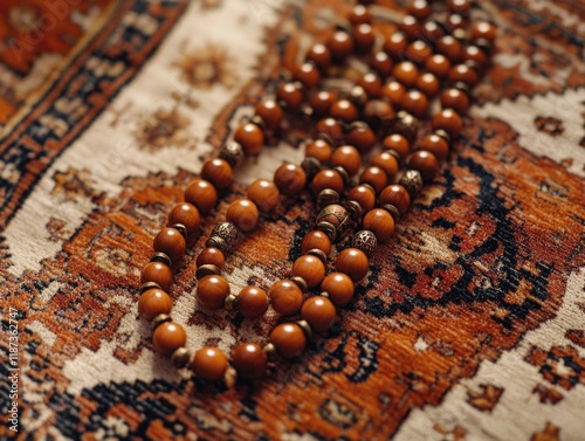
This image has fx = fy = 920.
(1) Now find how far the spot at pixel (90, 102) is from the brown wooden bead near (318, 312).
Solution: Approximately 4.4 inches
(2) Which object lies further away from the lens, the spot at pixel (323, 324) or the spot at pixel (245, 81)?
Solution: The spot at pixel (245, 81)
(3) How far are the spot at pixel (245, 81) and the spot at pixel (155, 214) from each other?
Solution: Approximately 2.4 inches
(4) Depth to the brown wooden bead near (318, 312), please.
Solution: Approximately 9.9 inches
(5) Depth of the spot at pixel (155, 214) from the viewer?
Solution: Approximately 11.0 inches
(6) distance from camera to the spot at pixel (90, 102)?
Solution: Approximately 12.0 inches
